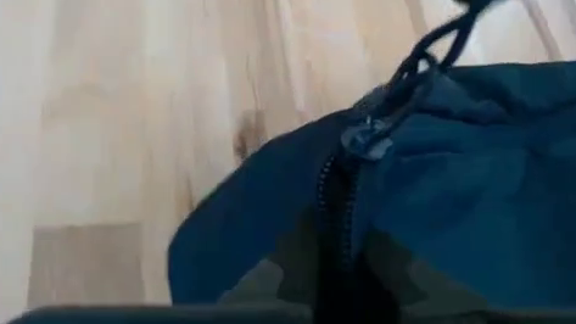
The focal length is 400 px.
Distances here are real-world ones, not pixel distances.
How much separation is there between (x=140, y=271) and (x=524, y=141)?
0.676 feet

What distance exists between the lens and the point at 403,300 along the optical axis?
0.06m

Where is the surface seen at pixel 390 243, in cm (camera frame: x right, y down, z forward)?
(2.1, 1.7, 8.2)

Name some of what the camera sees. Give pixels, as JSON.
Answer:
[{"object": "zipper slider", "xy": [362, 138]}]

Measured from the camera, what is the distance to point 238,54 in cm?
23.0

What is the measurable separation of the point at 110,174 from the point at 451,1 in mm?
262

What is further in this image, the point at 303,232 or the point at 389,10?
the point at 389,10

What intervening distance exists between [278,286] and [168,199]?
138 millimetres

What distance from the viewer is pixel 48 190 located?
179 millimetres

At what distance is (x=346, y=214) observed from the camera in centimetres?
9.0

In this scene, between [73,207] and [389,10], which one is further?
[389,10]

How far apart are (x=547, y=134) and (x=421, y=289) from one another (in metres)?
0.20

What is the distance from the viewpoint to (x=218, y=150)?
206 millimetres

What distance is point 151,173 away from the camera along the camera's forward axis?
19.3 centimetres

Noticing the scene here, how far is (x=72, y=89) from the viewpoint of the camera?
0.20 metres

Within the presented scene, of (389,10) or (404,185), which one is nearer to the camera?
(404,185)

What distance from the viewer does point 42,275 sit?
0.17 meters

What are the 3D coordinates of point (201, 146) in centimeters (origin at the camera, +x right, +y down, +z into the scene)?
(-4.4, -0.8, 20.4)
